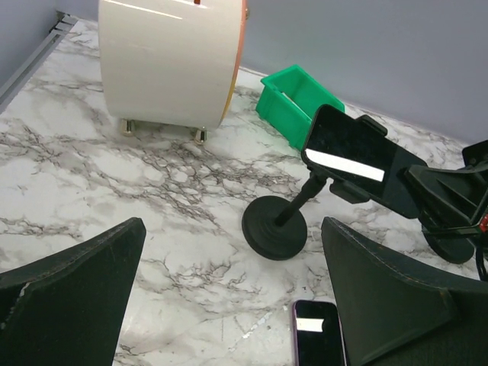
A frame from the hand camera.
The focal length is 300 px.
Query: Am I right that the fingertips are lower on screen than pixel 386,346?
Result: no
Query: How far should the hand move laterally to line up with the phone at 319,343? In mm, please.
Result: right 107 millimeters
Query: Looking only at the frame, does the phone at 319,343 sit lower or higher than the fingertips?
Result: lower
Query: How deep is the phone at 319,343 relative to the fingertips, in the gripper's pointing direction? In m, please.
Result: around 0.016 meters
